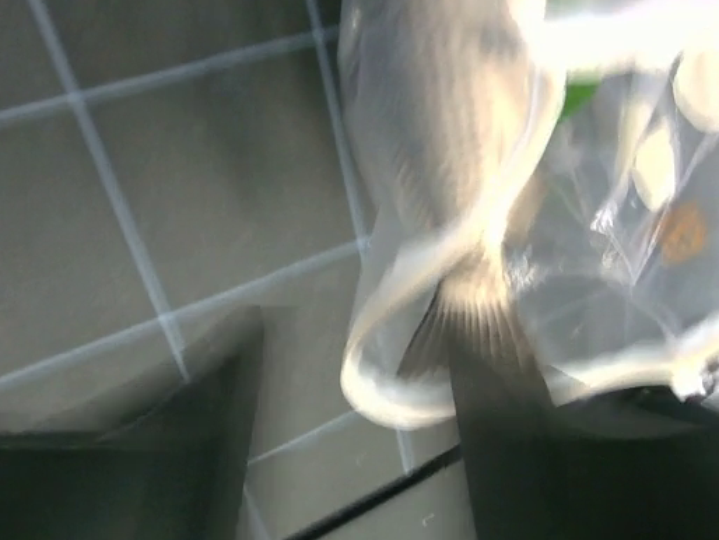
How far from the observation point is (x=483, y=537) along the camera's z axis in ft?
0.244

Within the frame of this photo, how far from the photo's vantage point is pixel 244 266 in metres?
0.279

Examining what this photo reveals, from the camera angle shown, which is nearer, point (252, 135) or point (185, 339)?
point (252, 135)

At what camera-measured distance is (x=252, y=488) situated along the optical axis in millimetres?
95

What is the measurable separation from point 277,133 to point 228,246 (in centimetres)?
6.0

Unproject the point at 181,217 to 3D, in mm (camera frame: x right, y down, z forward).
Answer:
(-83, -25, 258)

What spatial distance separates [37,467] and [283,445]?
30.5 centimetres

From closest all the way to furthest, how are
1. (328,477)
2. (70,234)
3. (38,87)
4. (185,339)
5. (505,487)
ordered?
(505,487) < (38,87) < (70,234) < (185,339) < (328,477)

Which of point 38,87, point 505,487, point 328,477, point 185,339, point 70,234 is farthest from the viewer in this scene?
point 328,477

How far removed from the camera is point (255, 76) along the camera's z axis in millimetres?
249

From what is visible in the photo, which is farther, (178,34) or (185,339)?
(185,339)

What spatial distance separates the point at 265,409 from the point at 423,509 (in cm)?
33.5

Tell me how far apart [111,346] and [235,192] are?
95mm

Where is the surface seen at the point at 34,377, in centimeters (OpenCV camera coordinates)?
(-15.0, 4.9, 25.5)

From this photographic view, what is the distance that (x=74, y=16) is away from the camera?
213mm

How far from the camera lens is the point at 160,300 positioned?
0.267m

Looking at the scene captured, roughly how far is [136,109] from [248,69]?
52mm

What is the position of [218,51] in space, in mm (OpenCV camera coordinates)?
(-62, -96, 239)

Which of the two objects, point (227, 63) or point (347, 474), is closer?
point (227, 63)

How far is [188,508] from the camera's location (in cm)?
6.1

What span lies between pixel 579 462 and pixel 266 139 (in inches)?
9.39

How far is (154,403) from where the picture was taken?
0.086 metres

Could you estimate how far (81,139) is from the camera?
229 millimetres
